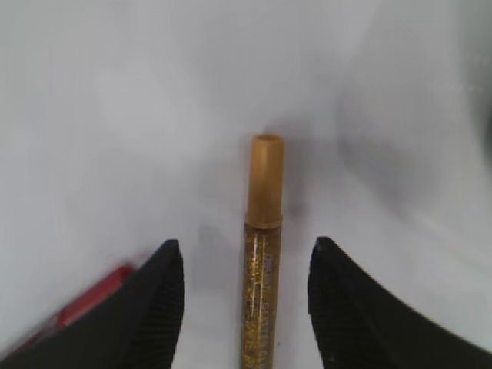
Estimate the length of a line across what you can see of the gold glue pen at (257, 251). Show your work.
Physical size ≈ 1.3 cm
Opposite edges: (244, 251), (280, 253)
Apparent size = √((280 - 244)² + (253 - 251)²) = 36 px
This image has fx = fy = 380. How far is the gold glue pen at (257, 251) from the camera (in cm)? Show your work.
Distance from the camera = focal length × physical size / apparent size = 380 × 1.3 / 36 = 13.7 cm
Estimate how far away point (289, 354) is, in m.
0.17
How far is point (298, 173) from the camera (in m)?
0.14
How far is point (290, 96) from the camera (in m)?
0.13
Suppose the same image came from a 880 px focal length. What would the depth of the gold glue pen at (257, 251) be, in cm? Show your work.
Distance from the camera = focal length × physical size / apparent size = 880 × 1.3 / 36 = 31.8 cm
